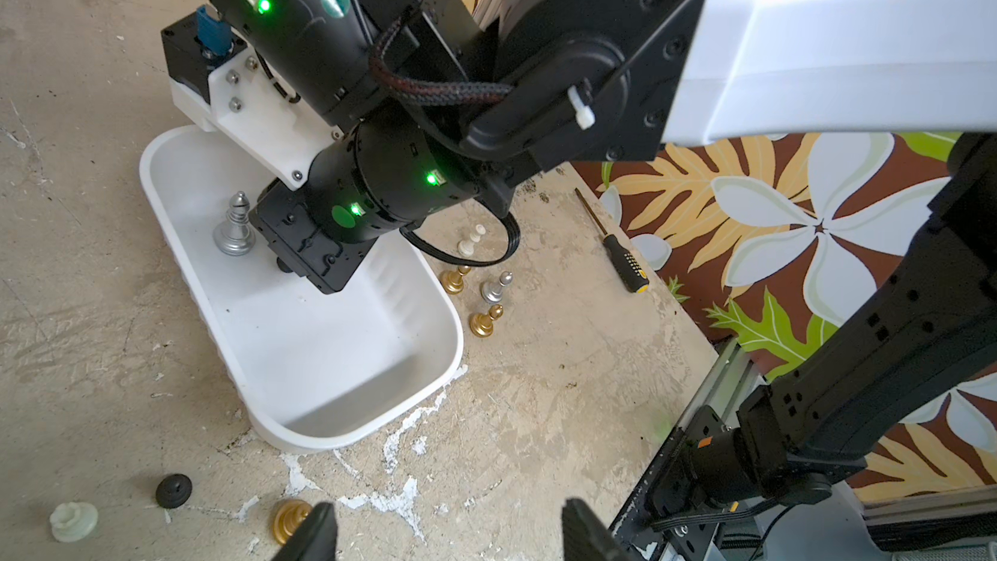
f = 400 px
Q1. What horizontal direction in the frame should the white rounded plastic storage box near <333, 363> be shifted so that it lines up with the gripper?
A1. right

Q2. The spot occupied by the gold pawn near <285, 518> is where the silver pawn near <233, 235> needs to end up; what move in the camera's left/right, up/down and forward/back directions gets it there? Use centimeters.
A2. 6.9 cm to the right, 17.3 cm down, 6.8 cm back

